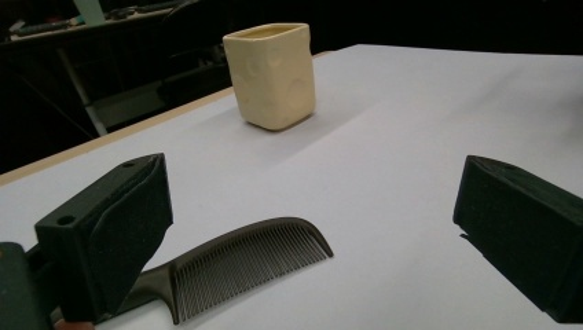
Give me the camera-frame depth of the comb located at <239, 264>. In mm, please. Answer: It's about 198 millimeters away.
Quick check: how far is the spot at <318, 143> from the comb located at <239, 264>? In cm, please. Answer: Approximately 17.2 centimeters.
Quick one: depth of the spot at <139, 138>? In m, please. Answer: The depth is 0.406 meters.
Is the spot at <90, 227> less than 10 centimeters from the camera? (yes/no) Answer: yes
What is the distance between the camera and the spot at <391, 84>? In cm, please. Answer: 46.1 centimeters, roughly.
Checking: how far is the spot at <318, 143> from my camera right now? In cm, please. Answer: The spot at <318, 143> sits about 32.9 centimeters away.
